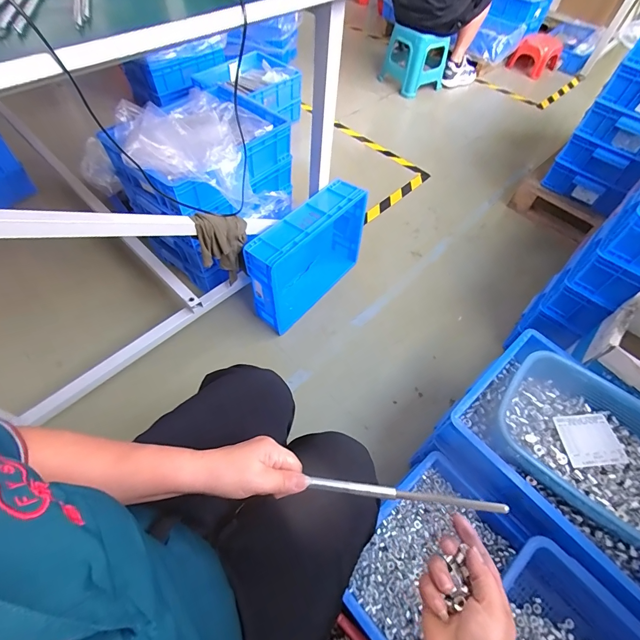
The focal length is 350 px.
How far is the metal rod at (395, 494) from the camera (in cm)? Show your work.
Opposite edges: (307, 482), (509, 511)
Actual size: about 21.0 cm
Apparent size = sqrt((509 - 307)^2 + (511 - 482)^2) = 204 px
Depth = focal length * actual size / apparent size = 350 * 21.0 / 204 = 36.0 cm
